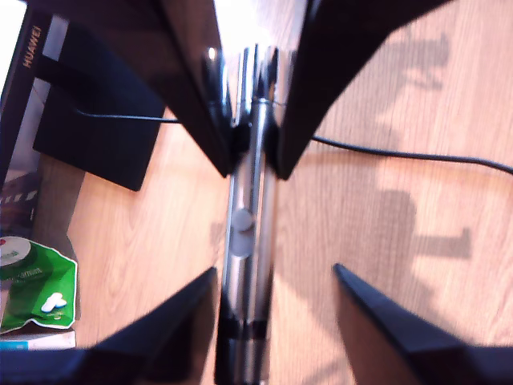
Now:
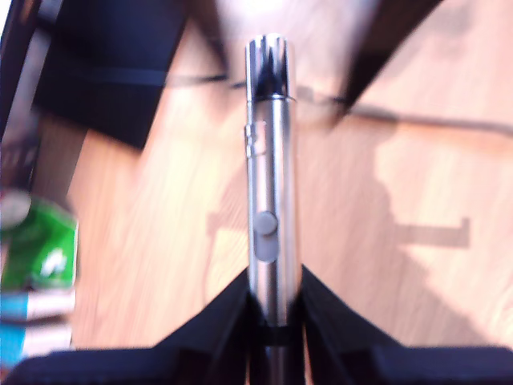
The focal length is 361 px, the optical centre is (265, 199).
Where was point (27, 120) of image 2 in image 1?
[28, 161]
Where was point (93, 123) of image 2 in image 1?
[90, 163]
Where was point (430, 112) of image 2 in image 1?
[414, 147]
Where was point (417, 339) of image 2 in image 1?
hidden
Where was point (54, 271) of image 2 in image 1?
[55, 310]
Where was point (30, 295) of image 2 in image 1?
[30, 337]
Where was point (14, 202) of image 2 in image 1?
[14, 245]
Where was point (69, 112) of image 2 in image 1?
[68, 153]
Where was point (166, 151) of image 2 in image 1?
[163, 188]
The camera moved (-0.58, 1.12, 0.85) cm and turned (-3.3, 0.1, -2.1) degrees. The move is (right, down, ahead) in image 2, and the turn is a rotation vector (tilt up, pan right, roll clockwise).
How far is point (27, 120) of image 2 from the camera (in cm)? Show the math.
Match in image 1: (28, 161)
Lens distortion: small
Corrected for the turn = (28, 161) rotated by (3.3, -0.1, 2.1) degrees = (27, 131)
Shift in y = 131 - 120 = 11 px
Pixels from centre = 131 - 199 = -68 px
Depth = (focal length × move down - pixels from centre × move ahead) / shift = (361 × 1.12 - (-68) × 0.85) / 11 = (404.32 - (-57.8)) / 11 = 462.12 / 11 = 42.0 cm
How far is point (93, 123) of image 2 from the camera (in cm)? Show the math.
Match in image 1: (90, 163)
Lens distortion: small
Corrected for the turn = (90, 163) rotated by (3.3, -0.1, 2.1) degrees = (90, 135)
Shift in y = 135 - 123 = 12 px
Pixels from centre = 135 - 199 = -64 px
Depth = (focal length × move down - pixels from centre × move ahead) / shift = (361 × 1.12 - (-64) × 0.85) / 12 = (404.32 - (-54.4)) / 12 = 458.72 / 12 = 38.2 cm
